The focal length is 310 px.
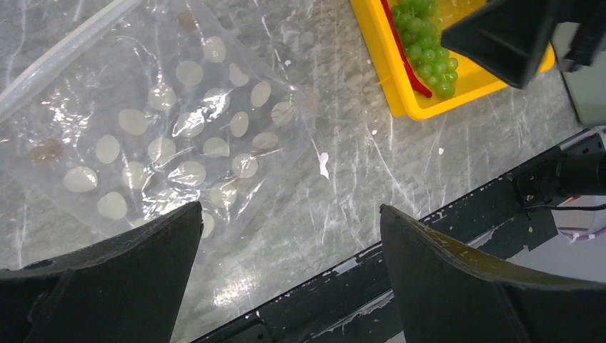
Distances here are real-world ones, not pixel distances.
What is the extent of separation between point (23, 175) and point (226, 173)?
0.197 metres

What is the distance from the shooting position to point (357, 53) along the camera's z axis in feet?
1.332

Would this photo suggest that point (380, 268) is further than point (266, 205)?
Yes

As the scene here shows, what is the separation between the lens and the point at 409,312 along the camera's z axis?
108 mm

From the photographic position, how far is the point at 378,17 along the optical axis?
0.345m

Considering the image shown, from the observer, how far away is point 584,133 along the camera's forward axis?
51.0 centimetres

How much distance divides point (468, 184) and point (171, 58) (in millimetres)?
426

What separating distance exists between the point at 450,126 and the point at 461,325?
0.419 metres

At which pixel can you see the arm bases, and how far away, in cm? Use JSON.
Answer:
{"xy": [457, 214], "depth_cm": 43.5}

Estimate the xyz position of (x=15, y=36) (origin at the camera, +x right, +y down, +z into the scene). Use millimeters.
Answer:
(-287, -137, 306)

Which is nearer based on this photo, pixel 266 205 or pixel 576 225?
pixel 266 205

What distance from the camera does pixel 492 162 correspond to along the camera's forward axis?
0.458m

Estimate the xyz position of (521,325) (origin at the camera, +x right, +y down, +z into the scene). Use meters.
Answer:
(0.040, 0.028, 0.056)

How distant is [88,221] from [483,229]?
0.501 metres

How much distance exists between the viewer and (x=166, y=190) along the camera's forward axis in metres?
0.336

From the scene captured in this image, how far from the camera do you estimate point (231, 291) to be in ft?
1.146

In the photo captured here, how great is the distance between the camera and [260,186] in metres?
0.364
